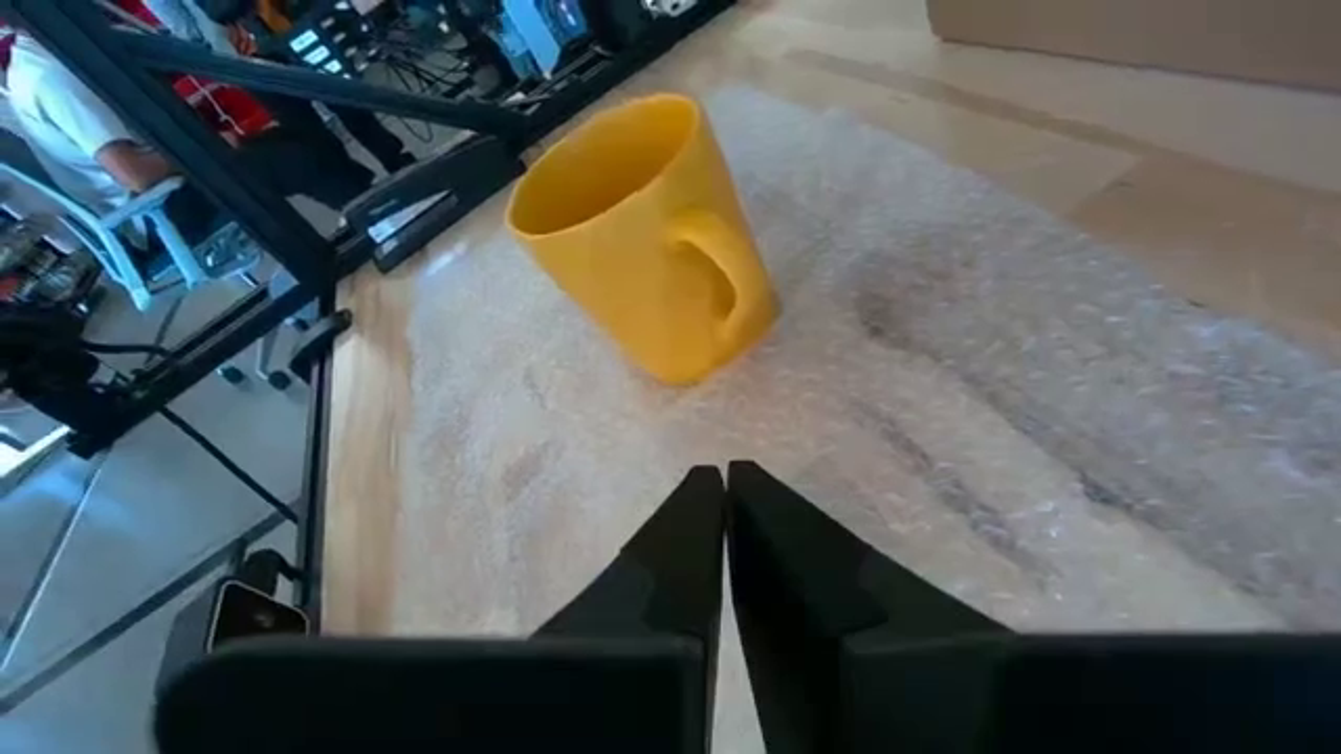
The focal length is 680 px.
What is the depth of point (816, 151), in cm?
38.7
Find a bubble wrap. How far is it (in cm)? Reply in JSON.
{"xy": [1059, 432], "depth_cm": 20.9}
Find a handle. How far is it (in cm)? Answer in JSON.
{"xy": [705, 231], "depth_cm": 24.9}
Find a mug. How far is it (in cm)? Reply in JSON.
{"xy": [625, 218], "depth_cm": 23.8}
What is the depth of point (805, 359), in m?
0.283
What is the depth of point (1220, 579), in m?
0.165
